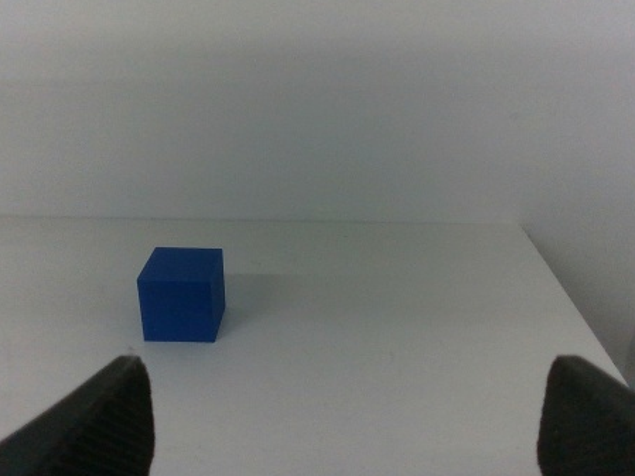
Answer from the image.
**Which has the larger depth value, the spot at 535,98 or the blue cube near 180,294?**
spot at 535,98

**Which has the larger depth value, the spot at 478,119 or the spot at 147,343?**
spot at 478,119

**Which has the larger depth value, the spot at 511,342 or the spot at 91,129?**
spot at 91,129

